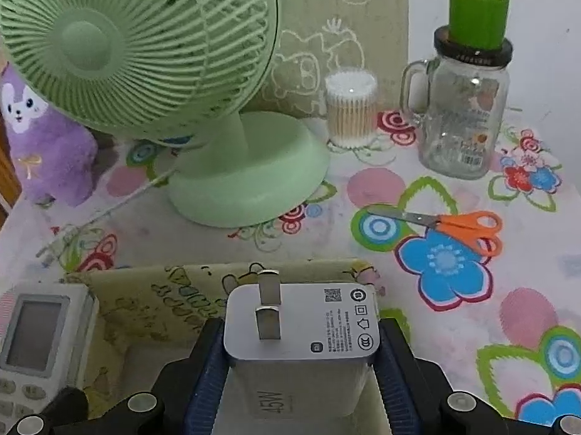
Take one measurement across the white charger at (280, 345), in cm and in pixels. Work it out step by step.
Physical span: about 4.4 cm
Opposite edges: (223, 339), (372, 355)
Span in pixels = sqrt((372 - 223)^2 + (355 - 339)^2) = 150 px
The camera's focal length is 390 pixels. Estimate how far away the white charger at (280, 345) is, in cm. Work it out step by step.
Distance from the camera = focal length * physical span / span in pixels = 390 * 4.4 / 150 = 11.4 cm
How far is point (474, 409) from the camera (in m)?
0.072
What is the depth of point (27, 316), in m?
0.145
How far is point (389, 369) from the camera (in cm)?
9.6
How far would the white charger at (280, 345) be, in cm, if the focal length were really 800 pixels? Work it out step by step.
Distance from the camera = focal length * physical span / span in pixels = 800 * 4.4 / 150 = 23.5 cm
